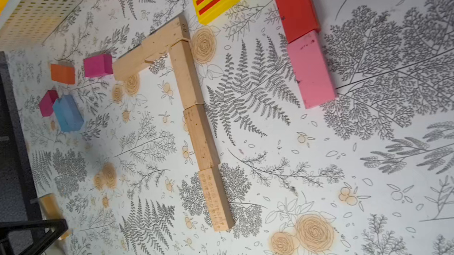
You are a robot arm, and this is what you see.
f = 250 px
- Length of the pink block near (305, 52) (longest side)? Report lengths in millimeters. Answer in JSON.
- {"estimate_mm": 61}
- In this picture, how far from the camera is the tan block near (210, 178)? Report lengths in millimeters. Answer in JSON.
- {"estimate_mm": 304}
